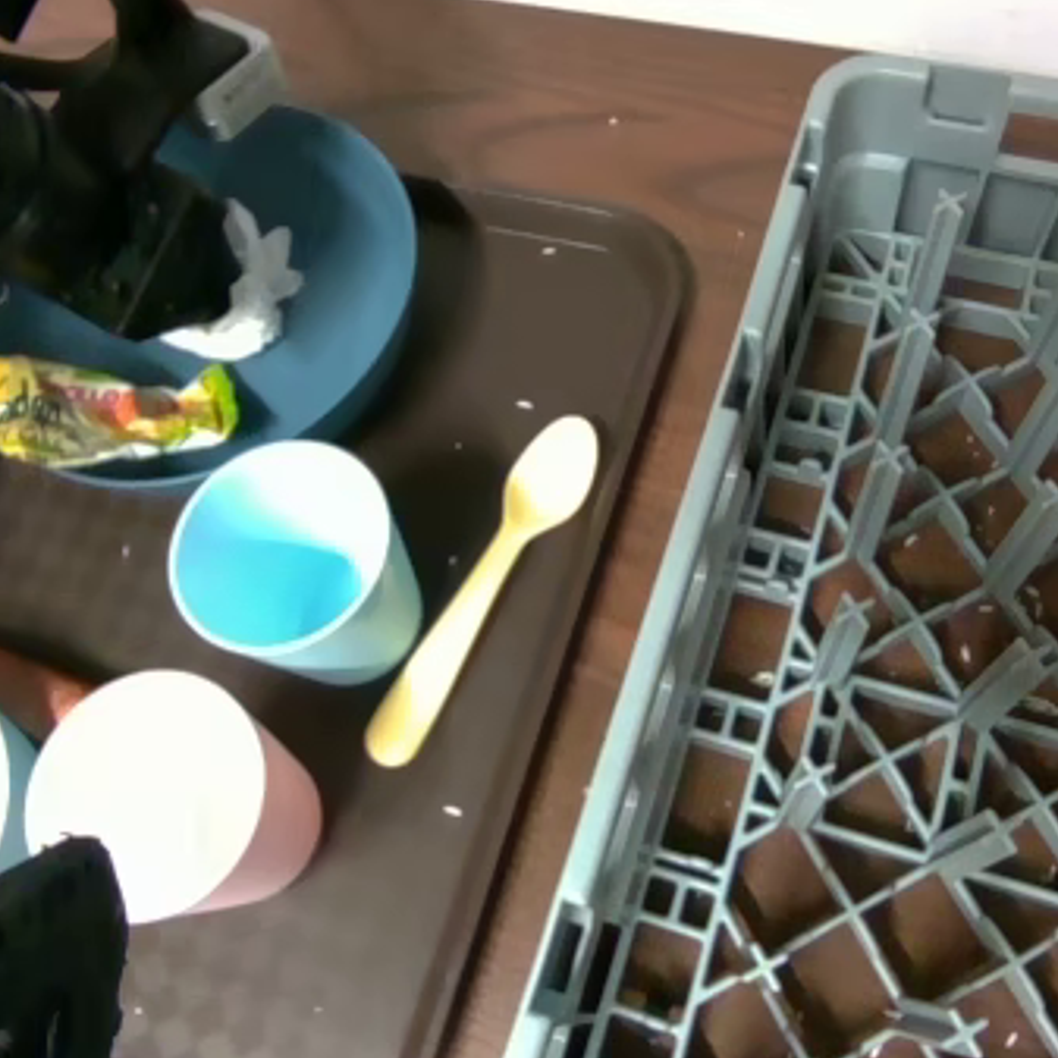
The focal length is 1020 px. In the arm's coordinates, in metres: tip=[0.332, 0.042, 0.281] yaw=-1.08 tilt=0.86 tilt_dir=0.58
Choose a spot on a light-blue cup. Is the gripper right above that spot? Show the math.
Light-blue cup: at (287, 566)
Spot straight below the gripper: (689, 988)
Error right in the picture ≈ -0.146 m
Error up in the picture ≈ 0.144 m
Picture right, in the arm's axes = (cos(yaw), sin(yaw)) = (cos(-1.08), sin(-1.08)) = (0.471, -0.882)
Picture up, in the arm's axes = (-sin(yaw), cos(yaw)) = (0.882, 0.471)
Move = error right × picture right + error up × picture up = -0.146 × (0.471, -0.882) + 0.144 × (0.882, 0.471) = (0.058, 0.197) m
New position = tip + move = (0.332, 0.042) + (0.058, 0.197) = (0.390, 0.239) m
Distance to move = √(0.058² + 0.197²) = 0.205 m
Lined up (within 0.02 m)? 0.205 ≥ 0.02, so no
